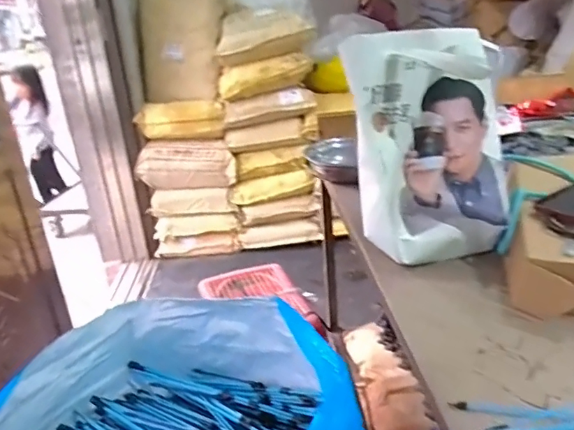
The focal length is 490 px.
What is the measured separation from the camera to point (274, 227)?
8.405 ft

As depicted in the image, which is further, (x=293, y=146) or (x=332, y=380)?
(x=293, y=146)

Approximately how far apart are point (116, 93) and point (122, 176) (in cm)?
39.2

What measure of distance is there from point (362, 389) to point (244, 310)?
971mm

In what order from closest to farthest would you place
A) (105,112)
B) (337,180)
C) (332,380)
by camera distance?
(332,380)
(337,180)
(105,112)

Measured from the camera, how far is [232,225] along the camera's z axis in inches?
98.36

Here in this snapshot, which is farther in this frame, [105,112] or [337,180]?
[105,112]

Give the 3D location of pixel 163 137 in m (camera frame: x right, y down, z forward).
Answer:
(-0.589, -0.370, 2.331)

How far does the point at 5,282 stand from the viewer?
129.1 centimetres

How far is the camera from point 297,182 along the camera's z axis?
243.1cm

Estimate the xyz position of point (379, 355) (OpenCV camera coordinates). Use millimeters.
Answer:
(276, 420, 1464)

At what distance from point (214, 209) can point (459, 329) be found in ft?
6.184

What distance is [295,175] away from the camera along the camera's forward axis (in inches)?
95.31

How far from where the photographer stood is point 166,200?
2428mm

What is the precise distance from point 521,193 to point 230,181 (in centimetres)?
177.7

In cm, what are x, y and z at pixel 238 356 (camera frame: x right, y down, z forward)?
(-6.9, 20.0, 69.5)

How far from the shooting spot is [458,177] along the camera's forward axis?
2.389ft

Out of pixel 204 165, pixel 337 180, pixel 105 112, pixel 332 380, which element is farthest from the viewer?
pixel 204 165

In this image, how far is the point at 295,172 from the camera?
2416 millimetres

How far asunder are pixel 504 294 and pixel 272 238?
6.379 ft

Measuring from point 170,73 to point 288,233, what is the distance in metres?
1.058

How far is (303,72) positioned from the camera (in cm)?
224.3

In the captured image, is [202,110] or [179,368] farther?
[202,110]
